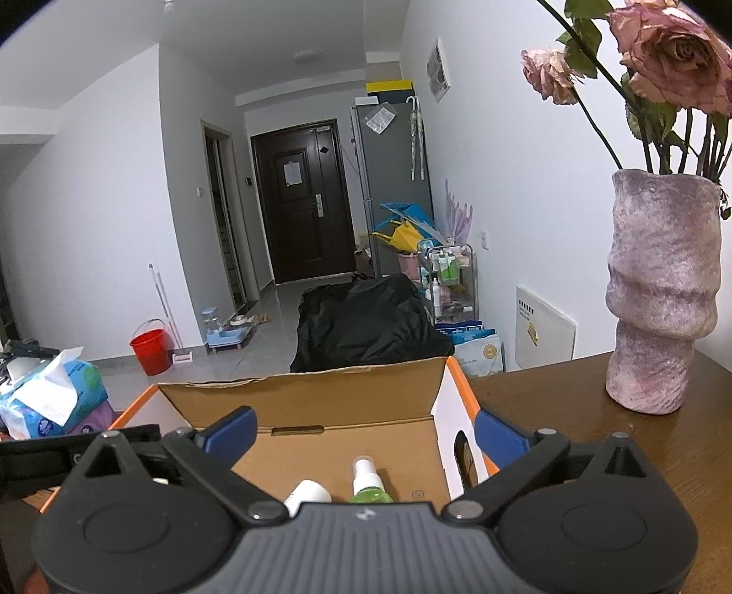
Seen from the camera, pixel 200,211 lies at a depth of two hundred sixty-five centimetres.
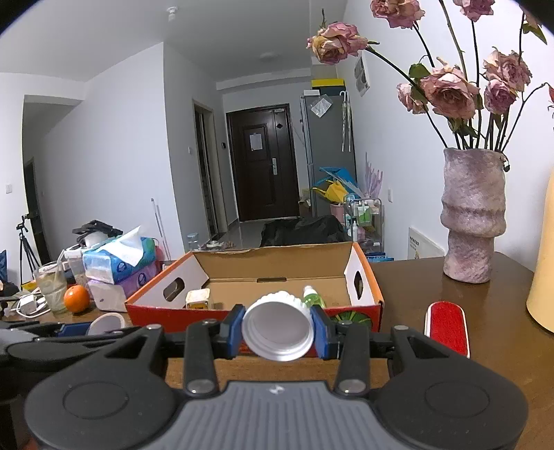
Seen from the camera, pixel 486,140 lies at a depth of twenty-eight centimetres.
